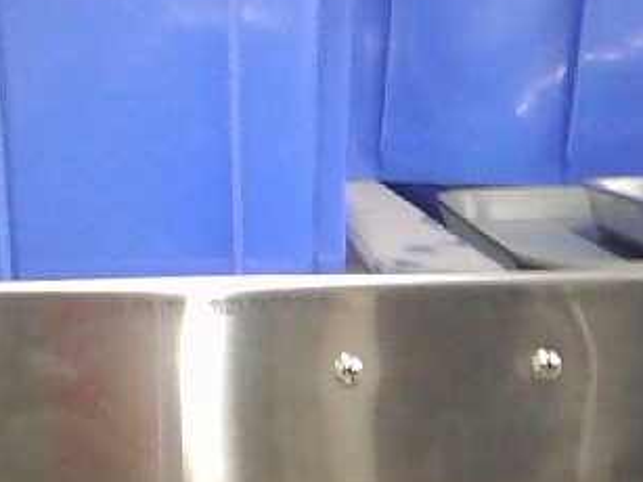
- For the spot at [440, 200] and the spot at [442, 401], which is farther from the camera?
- The spot at [440, 200].
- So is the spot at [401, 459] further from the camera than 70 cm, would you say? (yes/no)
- No.
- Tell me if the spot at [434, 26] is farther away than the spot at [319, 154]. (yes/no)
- Yes.
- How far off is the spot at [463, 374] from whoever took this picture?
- 29.3 cm.
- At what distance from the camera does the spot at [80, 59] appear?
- 29.7 cm.
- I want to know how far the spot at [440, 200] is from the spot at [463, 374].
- 23.3 cm.
